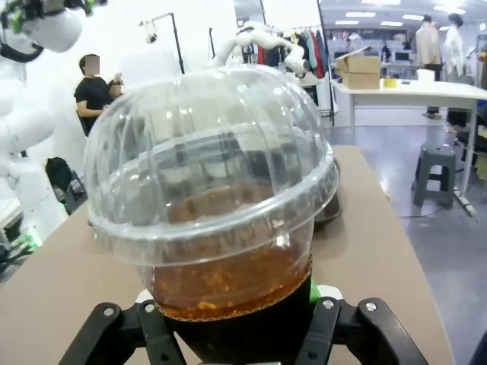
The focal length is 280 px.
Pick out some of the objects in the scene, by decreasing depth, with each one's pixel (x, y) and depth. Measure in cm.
- computer monitor: [399, 56]; 464.0 cm
- black backpack: [58, 172]; 228.2 cm
- gray plastic stool: [444, 156]; 155.0 cm
- white cylindrical container: [424, 75]; 149.0 cm
- cardboard box: [358, 71]; 128.6 cm
- white table: [407, 93]; 125.5 cm
- white table: [11, 211]; 81.4 cm

